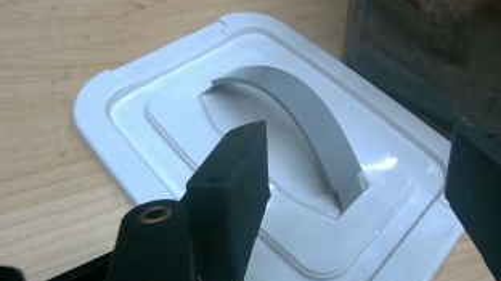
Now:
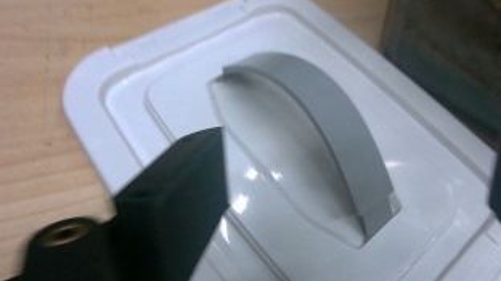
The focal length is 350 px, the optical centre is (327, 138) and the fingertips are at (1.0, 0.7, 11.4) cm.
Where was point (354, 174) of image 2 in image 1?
[328, 159]
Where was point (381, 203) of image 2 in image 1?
[352, 180]
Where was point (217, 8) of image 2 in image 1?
[201, 32]
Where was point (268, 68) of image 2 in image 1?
[253, 78]
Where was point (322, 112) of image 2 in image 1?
[299, 109]
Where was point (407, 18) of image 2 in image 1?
[362, 32]
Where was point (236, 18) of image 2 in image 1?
[219, 40]
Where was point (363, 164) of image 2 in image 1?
[335, 151]
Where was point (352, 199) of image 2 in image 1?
[328, 179]
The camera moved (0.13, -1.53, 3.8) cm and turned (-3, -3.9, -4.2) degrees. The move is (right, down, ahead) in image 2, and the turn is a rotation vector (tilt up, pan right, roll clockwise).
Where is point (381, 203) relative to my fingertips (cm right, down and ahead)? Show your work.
In image 1: (352, 180)
Lens distortion: small
Without the rotation = (352, 180) rotated by (3, 3.9, 4.2) degrees = (373, 164)
Disparity in y = 164 − 203 = -39 px
Pixels from centre = 164 − 138 = 26 px
Depth = (focal length × move down − pixels from centre × move ahead) ÷ disparity = (350 × (-1.53) − 26 × 3.8) ÷ (-39) = (-535.5 − 98.8) ÷ (-39) = -634.3 ÷ (-39) = 16.3 cm
Right of the camera = (x − centre x) × depth ÷ focal length = (381 − 327) × 16.3 ÷ 350 = 2.5 cm
Down from the camera = (y − centre y) × depth ÷ focal length = (203 − 138) × 16.3 ÷ 350 = 3.0 cm
From the fingertips = (right, down, depth) − fingertips = (2.5, 3.0, 16.3) − (1.0, 0.7, 11.4) = (1.5, 2.3, 4.9) cm
If I closed now, would that point be between the fingertips? no
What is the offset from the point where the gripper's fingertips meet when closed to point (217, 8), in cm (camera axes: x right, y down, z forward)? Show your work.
In image 1: (201, 32)
Lens distortion: small
Without the rotation = (201, 32) rotated by (3, 3.9, 4.2) degrees = (234, 6)
Disparity in x = 234 − 217 = 17 px
Pixels from centre = 234 − 327 = -93 px
Depth = (focal length × move right − pixels from centre × move ahead) ÷ disparity = (350 × 0.13 − (-93) × 3.8) ÷ 17 = (45.5 − (-353.4)) ÷ 17 = 398.9 ÷ 17 = 23.5 cm
Right of the camera = (x − centre x) × depth ÷ focal length = (217 − 327) × 23.5 ÷ 350 = -7.4 cm
Down from the camera = (y − centre y) × depth ÷ focal length = (8 − 138) × 23.5 ÷ 350 = -8.7 cm
From the fingertips = (right, down, depth) − fingertips = (-7.4, -8.7, 23.5) − (1.0, 0.7, 11.4) = (-8.4, -9.4, 12.1) cm
If I closed now, would that point be between the fingertips? no
